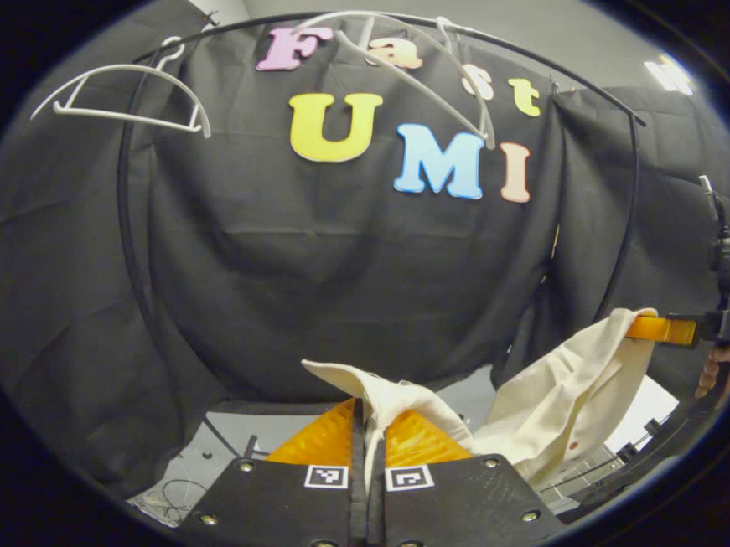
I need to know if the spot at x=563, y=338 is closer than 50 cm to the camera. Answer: no
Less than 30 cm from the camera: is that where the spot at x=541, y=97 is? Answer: no
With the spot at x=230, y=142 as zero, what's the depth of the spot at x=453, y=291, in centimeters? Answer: 33.3 cm
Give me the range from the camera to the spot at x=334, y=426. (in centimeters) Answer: 10.6 cm
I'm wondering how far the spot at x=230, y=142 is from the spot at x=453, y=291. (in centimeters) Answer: 103.9 cm
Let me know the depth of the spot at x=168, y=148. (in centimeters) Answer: 64.4 cm
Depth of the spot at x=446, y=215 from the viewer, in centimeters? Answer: 92.9 cm
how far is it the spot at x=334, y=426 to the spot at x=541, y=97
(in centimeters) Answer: 134.1 cm
